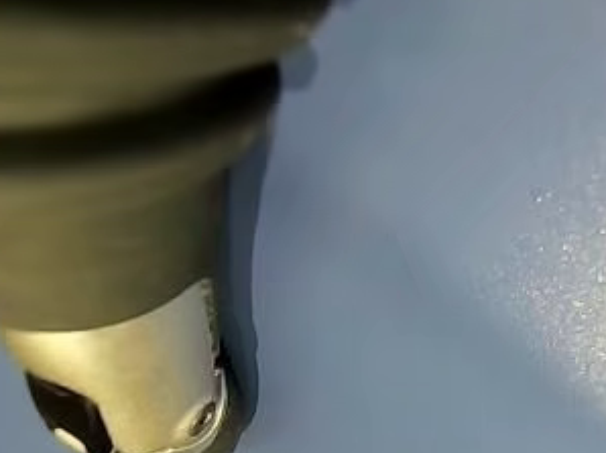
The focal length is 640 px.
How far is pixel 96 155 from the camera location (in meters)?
0.089

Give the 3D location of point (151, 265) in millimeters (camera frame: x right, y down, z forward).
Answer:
(-26, 7, 112)

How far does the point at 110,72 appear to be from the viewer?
8.0cm

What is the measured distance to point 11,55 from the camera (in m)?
0.076

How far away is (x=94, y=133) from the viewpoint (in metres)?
0.089

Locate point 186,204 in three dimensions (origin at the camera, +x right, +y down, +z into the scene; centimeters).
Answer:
(-1.9, -0.4, 10.8)

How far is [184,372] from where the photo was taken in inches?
4.89

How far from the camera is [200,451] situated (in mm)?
127

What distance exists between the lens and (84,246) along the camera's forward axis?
10.3 cm

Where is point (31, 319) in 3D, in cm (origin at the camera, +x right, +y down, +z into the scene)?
(-4.5, 1.6, 11.2)

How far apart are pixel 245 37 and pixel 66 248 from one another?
4.4cm

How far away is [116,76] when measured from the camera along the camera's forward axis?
0.081m

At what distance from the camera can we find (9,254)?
0.339 ft
